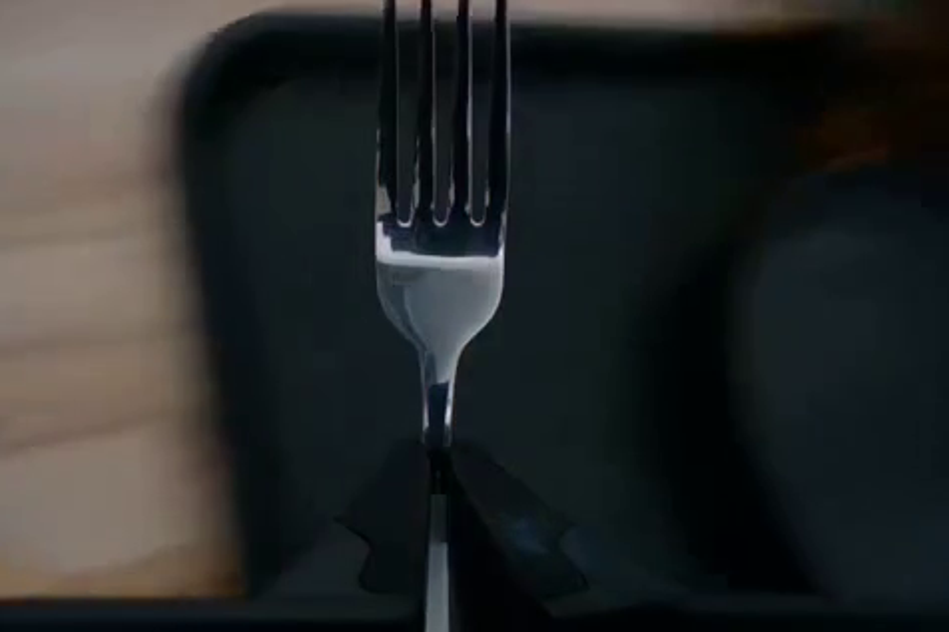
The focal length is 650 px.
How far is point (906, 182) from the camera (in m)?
0.348
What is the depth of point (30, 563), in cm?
19.1
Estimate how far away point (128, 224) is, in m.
0.234
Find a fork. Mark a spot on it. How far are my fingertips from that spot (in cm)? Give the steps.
Where the fingertips would meet: pixel (442, 478), depth ≈ 11.0 cm
Fork: pixel (441, 248), depth ≈ 11.3 cm
Ahead = object depth − fingertip depth = 11.3 − 11.0 = 0.3 cm
Right of the fingertips ≈ 0.0 cm
Down from the fingertips ≈ -3.9 cm
Total distance = √(ahead² + right² + down²) = √(0.3² + 0.0² + (-3.9)²) = 3.9 cm
